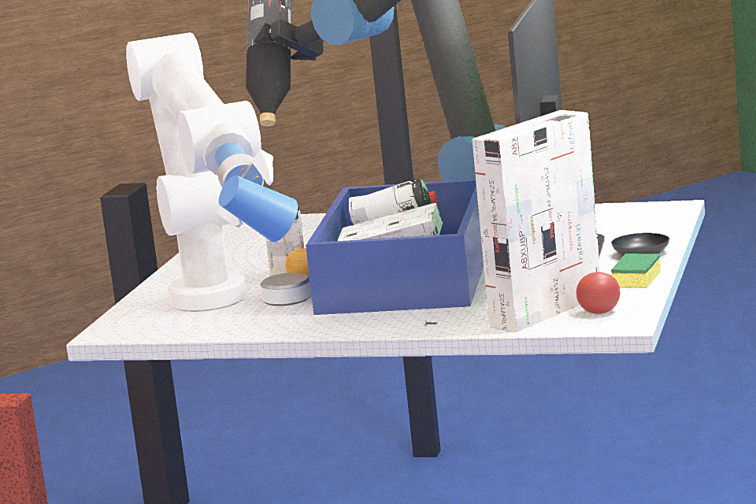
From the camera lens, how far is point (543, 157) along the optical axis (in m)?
3.04

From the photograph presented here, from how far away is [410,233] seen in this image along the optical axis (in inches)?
126.89

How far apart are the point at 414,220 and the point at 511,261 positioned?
27.3 centimetres

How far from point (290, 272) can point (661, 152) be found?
4.00 m

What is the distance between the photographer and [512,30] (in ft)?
10.05

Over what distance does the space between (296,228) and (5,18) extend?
255.0cm

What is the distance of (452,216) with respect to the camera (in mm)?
3546

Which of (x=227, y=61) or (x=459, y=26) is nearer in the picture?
(x=459, y=26)

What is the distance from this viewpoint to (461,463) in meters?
4.88

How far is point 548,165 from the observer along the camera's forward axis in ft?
10.02

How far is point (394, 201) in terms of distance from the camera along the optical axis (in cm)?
335.6

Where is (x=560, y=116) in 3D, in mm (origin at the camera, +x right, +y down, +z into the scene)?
(286, -213, 3101)

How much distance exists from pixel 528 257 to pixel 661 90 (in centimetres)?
422.9

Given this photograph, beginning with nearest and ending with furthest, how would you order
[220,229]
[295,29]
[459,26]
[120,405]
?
[220,229] → [459,26] → [295,29] → [120,405]

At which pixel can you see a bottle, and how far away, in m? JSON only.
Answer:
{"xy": [267, 59], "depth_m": 3.882}

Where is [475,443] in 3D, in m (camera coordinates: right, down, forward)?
(0.246, 0.485, 4.998)

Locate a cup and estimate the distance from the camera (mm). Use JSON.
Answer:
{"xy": [259, 207], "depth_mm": 2915}

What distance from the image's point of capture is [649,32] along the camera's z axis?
23.231 ft

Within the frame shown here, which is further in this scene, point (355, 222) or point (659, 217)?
point (659, 217)
